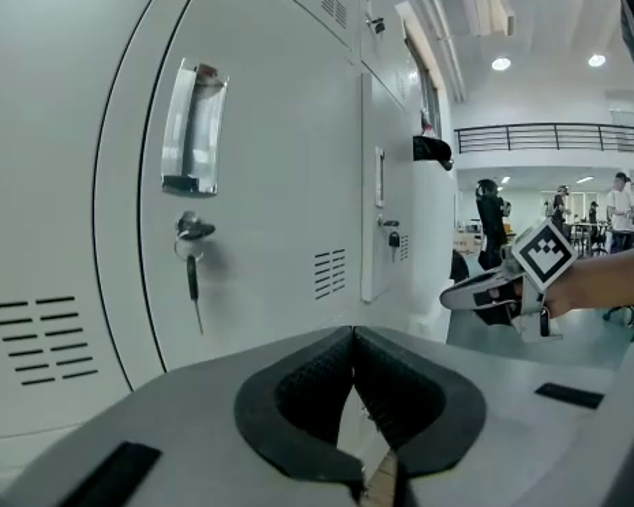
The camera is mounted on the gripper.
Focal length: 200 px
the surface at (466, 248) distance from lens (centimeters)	376.6
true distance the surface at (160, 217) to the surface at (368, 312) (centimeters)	35.9
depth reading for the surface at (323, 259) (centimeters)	27.1
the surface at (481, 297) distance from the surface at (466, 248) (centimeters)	465.5
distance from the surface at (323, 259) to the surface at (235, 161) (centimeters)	15.9
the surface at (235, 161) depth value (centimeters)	16.6
